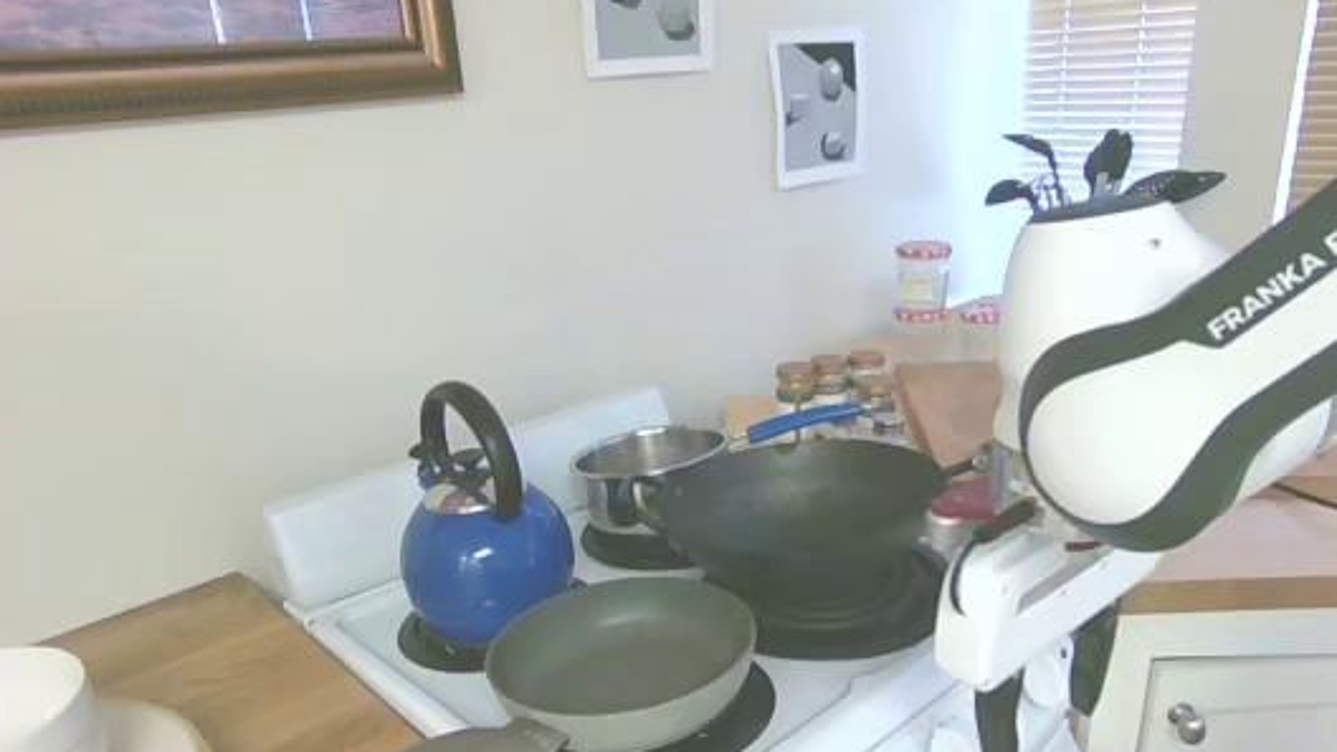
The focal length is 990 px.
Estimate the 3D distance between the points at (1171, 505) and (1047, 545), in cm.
15.6
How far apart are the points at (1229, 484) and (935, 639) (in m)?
0.210
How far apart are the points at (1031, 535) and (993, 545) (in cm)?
2.9
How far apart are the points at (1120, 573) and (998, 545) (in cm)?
12.4
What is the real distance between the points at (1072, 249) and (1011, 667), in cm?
24.3
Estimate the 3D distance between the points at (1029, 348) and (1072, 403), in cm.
11.5
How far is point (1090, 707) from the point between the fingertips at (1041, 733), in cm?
4.2
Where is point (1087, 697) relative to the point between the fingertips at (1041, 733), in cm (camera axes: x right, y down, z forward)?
3.5, -2.1, 1.1
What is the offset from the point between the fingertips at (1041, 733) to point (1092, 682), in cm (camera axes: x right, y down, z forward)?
3.6, -3.3, 0.4
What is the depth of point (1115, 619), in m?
0.653
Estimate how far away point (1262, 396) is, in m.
0.369
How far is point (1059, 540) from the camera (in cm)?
56.5
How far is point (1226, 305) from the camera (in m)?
0.371
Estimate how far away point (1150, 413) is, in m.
0.397
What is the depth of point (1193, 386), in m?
0.385
